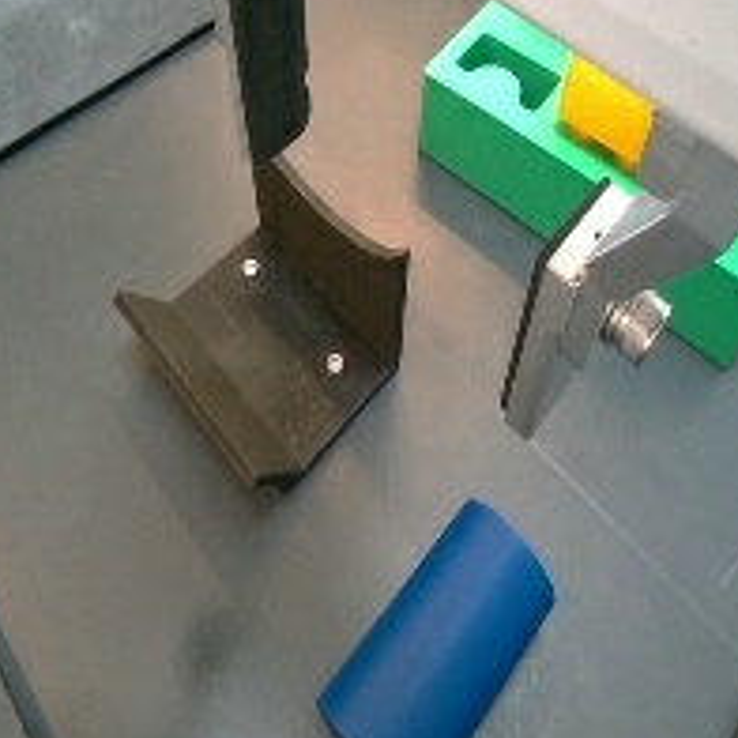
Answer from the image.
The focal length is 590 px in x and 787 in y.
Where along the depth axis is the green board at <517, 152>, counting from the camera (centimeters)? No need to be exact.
37cm.
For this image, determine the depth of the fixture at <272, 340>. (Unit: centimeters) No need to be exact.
34cm.
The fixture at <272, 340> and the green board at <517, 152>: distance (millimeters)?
178mm.
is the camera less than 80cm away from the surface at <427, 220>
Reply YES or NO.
YES.
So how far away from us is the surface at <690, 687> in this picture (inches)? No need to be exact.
11in.
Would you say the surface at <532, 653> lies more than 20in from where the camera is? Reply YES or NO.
NO.
